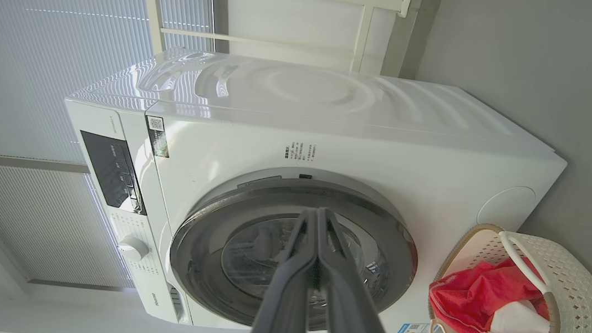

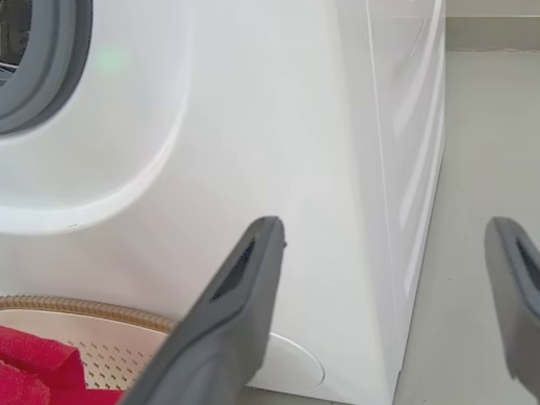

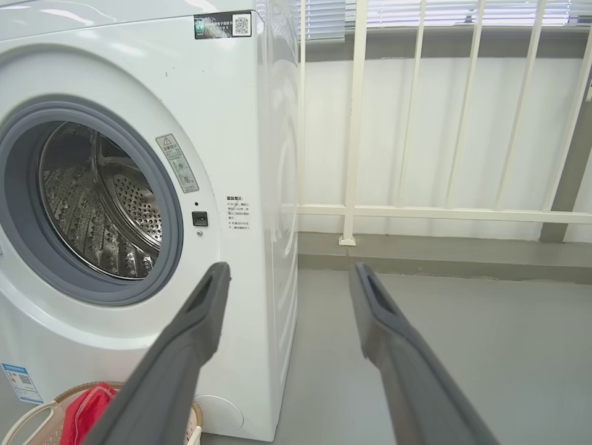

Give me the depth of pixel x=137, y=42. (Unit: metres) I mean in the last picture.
Somewhere near 0.359 m.
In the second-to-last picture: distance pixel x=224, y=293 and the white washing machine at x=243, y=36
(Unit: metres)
Best guess: 0.183 m.
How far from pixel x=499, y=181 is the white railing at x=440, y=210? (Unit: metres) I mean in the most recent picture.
My estimate is 0.271 m.
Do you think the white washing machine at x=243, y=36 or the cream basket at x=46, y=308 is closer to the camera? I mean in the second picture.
The closer one is the white washing machine.
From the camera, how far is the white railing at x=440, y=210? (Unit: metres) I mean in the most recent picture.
Maybe 1.297 m.
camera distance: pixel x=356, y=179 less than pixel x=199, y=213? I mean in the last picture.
no
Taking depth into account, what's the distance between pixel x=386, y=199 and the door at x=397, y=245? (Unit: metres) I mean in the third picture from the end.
Best guess: 0.090 m.
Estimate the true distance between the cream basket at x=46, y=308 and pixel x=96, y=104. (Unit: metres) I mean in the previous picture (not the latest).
I get 0.232 m.
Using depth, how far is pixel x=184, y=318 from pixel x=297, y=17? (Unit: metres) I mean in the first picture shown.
It's about 1.175 m.
